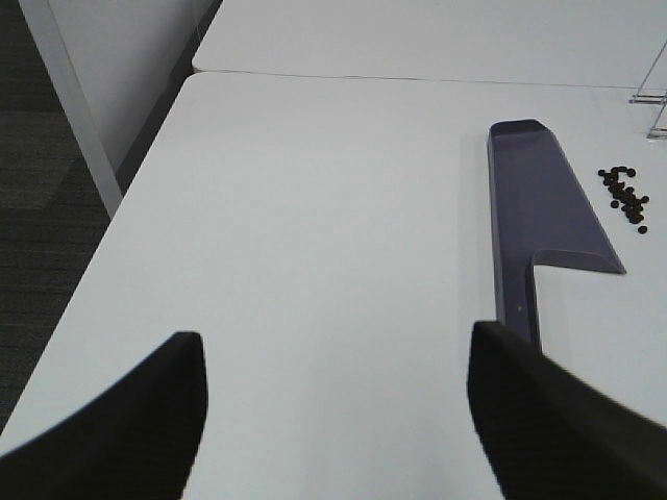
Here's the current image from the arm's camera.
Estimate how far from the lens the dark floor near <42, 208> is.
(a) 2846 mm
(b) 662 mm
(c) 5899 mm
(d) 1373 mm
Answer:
d
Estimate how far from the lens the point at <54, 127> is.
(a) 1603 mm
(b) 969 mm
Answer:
a
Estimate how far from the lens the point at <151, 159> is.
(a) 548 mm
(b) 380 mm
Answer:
a
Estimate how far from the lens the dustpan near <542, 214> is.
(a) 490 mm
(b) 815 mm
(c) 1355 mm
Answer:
a
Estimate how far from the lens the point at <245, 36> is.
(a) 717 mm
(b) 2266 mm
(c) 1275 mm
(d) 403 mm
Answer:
a
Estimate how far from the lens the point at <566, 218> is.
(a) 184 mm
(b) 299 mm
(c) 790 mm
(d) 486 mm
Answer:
d
